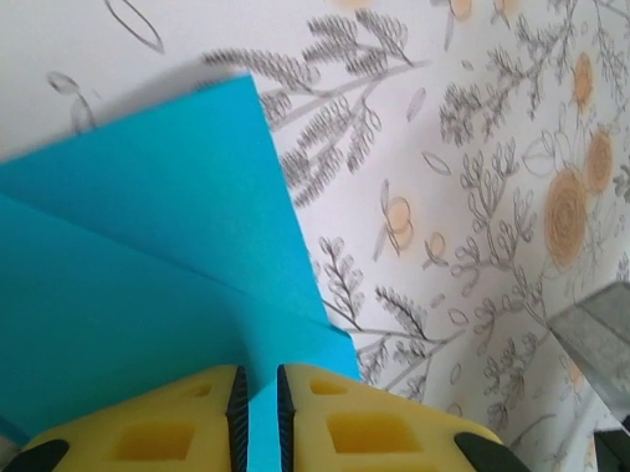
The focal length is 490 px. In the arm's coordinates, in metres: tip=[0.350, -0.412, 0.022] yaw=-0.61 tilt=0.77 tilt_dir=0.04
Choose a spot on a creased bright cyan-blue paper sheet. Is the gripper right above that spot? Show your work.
Creased bright cyan-blue paper sheet: pixel (179, 181)
Going straight down, the gripper lands at: (248, 378)
Offset right in the picture ≈ -0.016 m
Offset up in the picture ≈ 0.039 m
Picture right, in the arm's axes = (cos(yaw), sin(yaw)) = (cos(-0.61), sin(-0.61)) = (0.820, -0.573)
Picture up, in the arm's axes = (-sin(yaw), cos(yaw)) = (0.573, 0.820)
Move = offset right × picture right + offset up × picture up = -0.016 × (0.820, -0.573) + 0.039 × (0.573, 0.820) = (0.009, 0.041) m
New position = tip + move = (0.350, -0.412) + (0.009, 0.041) = (0.359, -0.371) m
Distance to move = √(0.009² + 0.041²) = 0.042 m
Lined up (within 0.02 m)? 0.042 ≥ 0.02, so no
